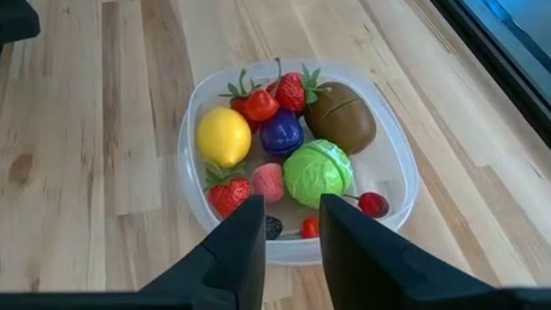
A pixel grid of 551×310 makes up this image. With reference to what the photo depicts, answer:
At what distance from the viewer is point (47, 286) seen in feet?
0.86

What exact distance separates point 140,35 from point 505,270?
40.7 cm

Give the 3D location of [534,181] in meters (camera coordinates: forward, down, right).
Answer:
(0.363, 0.024, 0.234)

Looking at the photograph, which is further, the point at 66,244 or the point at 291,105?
the point at 291,105

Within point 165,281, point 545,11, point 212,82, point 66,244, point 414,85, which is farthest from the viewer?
point 545,11

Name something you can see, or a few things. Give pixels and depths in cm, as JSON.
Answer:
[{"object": "brown kiwi", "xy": [341, 116], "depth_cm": 31.3}, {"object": "yellow lemon", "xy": [223, 133], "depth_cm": 30.2}]

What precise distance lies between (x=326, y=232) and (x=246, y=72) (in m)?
0.31

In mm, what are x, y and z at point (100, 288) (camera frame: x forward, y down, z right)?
(266, 92, -120)

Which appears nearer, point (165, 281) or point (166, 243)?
point (165, 281)

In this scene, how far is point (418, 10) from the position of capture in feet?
1.65

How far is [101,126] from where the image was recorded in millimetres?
343

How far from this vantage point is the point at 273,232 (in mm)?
298

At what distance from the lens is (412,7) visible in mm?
504

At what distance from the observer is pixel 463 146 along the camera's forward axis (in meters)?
0.38

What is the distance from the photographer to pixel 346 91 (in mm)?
324

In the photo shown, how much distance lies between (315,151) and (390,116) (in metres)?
0.12

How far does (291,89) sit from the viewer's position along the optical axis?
32.6 centimetres

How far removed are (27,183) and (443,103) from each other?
393mm
